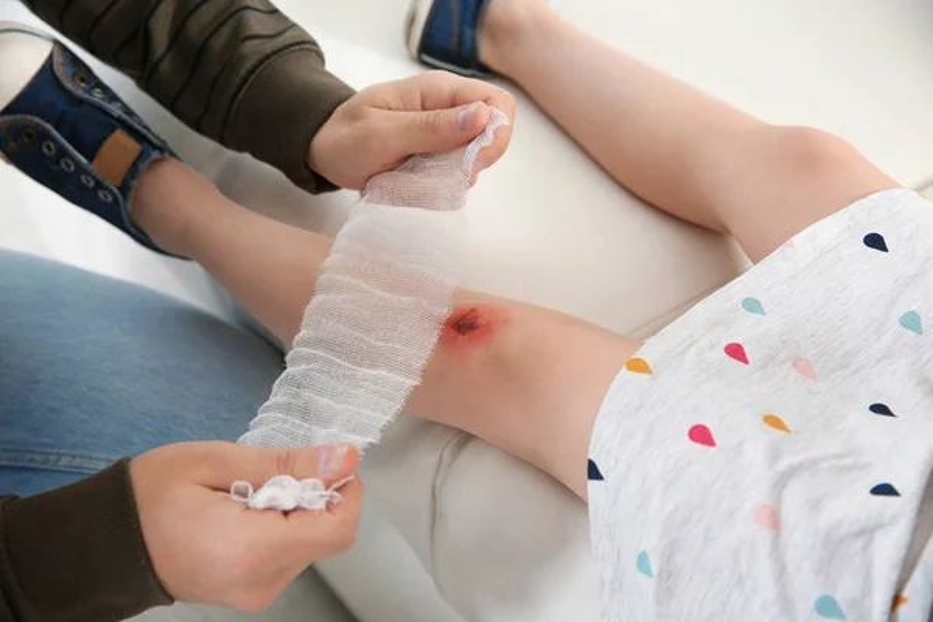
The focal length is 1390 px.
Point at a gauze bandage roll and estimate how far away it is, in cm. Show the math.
Pixel: (373, 305)
Endpoints: (302, 445), (492, 109)
Span in pixels = √((492 - 302)² + (445 - 109)²) = 386 px
Real span ≈ 17.0 cm
Distance from the camera = focal length · real span / span in pixels = 1390 · 17.0 / 386 = 61.2 cm
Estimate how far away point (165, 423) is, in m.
0.65
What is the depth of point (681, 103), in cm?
69.1
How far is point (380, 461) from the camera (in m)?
0.63
